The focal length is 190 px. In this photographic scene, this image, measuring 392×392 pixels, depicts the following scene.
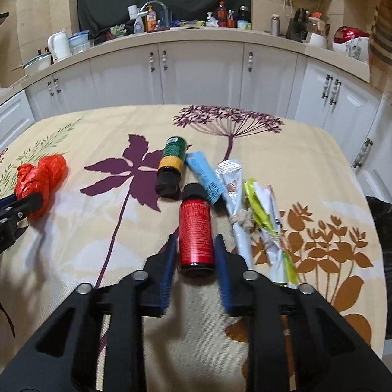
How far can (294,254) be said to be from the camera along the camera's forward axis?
124mm

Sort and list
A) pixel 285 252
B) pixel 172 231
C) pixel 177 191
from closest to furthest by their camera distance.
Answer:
pixel 285 252, pixel 172 231, pixel 177 191

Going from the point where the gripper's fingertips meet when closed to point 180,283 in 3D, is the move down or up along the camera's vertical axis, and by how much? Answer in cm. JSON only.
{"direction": "down", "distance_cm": 2.4}

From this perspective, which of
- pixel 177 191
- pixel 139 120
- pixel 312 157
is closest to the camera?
pixel 177 191

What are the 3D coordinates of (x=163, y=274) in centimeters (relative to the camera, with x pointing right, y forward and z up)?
(-1.5, 8.2, -3.7)

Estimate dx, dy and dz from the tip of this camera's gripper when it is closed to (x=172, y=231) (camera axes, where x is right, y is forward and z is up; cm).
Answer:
(-2.0, 1.4, 0.7)

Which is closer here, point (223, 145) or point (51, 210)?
point (51, 210)

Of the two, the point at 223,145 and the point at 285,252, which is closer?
the point at 285,252

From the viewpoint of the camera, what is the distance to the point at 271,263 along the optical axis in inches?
4.23

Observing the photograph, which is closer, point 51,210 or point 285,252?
point 285,252

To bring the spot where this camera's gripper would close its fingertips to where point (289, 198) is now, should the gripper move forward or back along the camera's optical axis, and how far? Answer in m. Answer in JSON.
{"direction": "forward", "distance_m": 0.031}

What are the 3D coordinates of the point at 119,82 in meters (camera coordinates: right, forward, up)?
(-0.444, 0.870, 0.659)

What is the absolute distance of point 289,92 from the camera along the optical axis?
837 millimetres

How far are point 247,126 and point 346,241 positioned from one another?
0.198 m

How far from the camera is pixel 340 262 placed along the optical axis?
112mm

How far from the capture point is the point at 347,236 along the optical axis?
12.6cm

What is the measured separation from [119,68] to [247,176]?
3.456 ft

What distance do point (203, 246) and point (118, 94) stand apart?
113.8cm

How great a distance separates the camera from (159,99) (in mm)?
959

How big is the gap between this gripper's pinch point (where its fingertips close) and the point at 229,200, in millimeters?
43

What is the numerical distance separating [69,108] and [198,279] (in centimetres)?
141.1

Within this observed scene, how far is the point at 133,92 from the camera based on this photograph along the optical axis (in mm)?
923

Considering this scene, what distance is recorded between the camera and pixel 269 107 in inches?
36.82

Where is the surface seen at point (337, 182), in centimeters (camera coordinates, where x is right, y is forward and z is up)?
(16.4, 17.0, 1.5)

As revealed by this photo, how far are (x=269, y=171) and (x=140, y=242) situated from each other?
145mm

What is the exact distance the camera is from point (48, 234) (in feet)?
0.456

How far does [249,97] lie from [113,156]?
0.947 m
